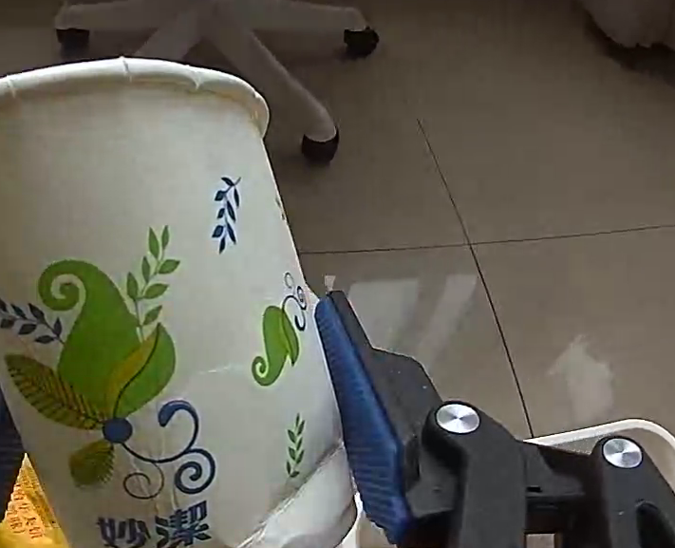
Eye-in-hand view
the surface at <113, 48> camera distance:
945 mm
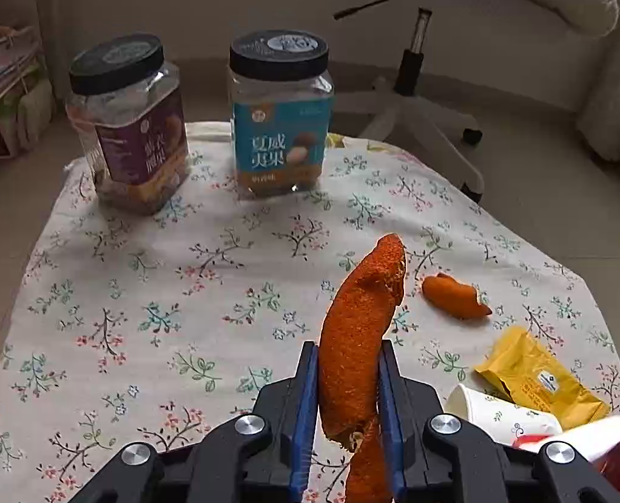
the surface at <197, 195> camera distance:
392 mm
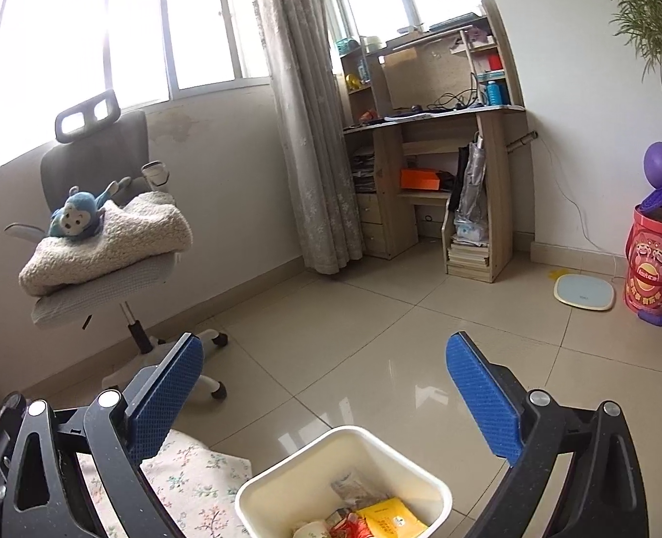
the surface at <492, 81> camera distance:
974 mm
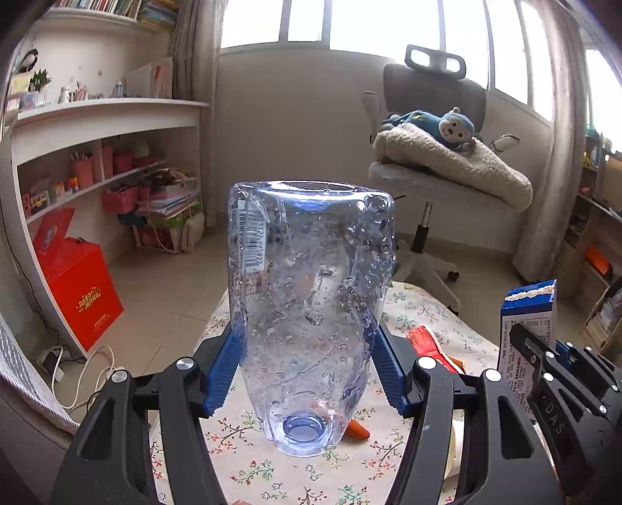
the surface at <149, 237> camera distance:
1093 mm
